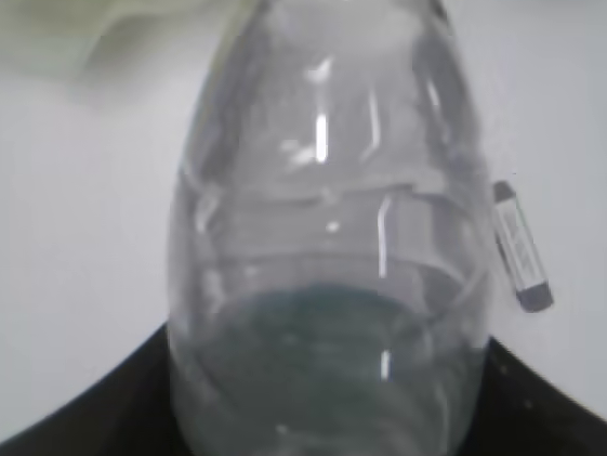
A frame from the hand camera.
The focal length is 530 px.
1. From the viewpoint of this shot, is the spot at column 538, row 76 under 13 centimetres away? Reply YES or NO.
NO
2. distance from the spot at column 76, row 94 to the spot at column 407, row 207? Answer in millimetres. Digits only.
176
